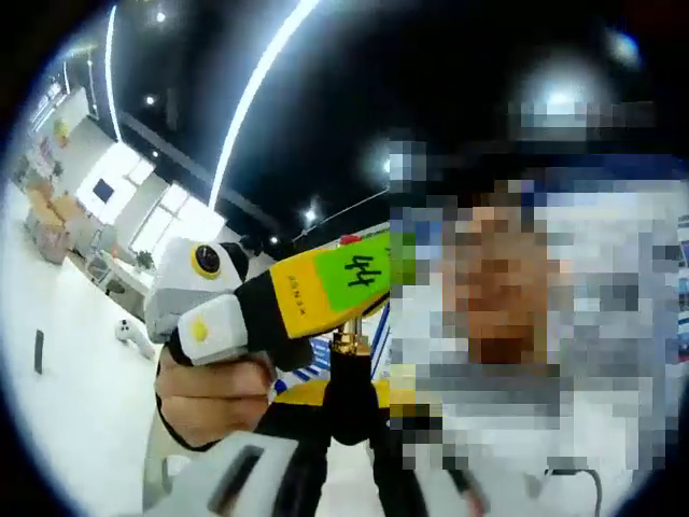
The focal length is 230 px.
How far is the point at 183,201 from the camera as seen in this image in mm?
3645

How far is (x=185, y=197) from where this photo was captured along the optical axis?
3680 millimetres

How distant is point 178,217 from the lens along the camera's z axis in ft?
11.636

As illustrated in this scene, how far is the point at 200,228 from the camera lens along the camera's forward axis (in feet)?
12.616

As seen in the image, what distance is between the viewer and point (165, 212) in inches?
132.15

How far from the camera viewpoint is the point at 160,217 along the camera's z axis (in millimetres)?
3291
